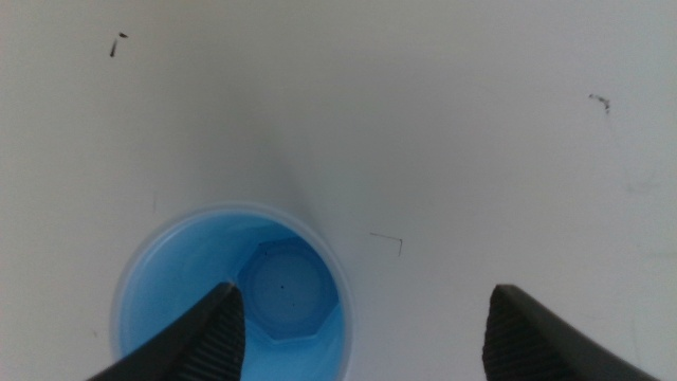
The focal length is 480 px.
can u tell if the cup at 284,286 is left or right of gripper
(a) right
(b) left
=> (b) left
Is the cup at 284,286 beyond where the jaws end up after a 3 cm advance along their pointing direction?
(a) No
(b) Yes
=> (b) Yes
